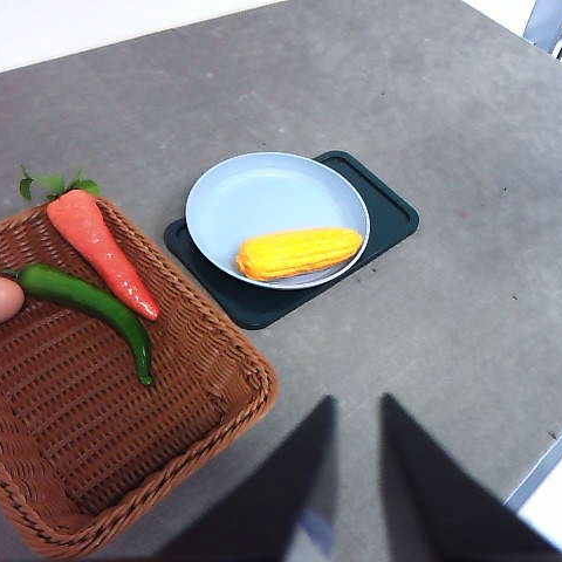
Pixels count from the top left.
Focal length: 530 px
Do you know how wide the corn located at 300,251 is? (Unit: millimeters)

About 48 mm.

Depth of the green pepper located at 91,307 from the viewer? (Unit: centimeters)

About 46.8 cm.

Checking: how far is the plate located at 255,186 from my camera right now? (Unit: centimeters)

About 64.1 cm.

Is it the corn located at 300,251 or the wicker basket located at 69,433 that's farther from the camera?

The corn.

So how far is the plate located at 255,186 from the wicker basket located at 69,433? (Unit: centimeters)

About 33.6 cm.

